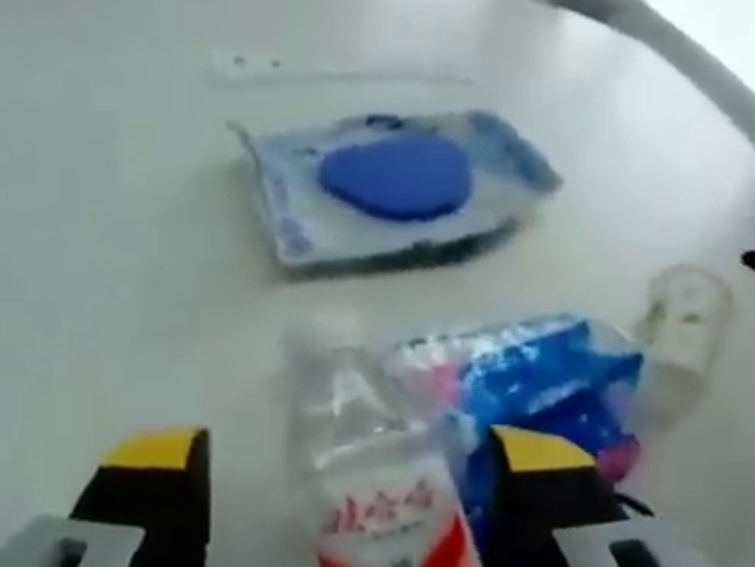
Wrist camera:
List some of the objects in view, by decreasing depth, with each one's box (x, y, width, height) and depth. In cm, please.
- blue wet wipes pack: [234, 111, 327, 157]; 24.3 cm
- blue plastic snack bag: [392, 315, 250, 226]; 17.6 cm

